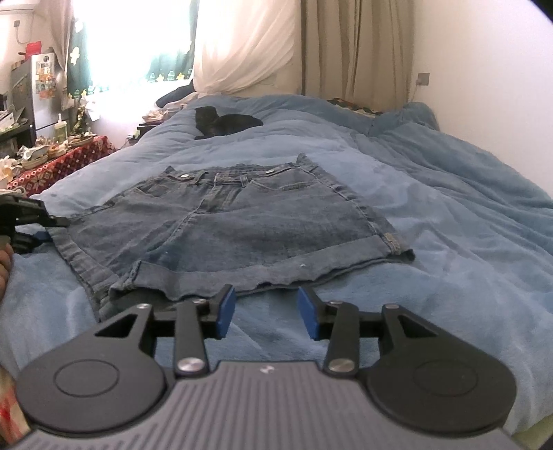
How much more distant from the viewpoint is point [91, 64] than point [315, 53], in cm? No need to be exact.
23 cm
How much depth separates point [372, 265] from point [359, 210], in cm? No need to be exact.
7 cm
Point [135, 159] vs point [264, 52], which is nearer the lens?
point [135, 159]
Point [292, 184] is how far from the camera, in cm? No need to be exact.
38 cm
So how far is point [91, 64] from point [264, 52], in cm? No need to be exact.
181 cm
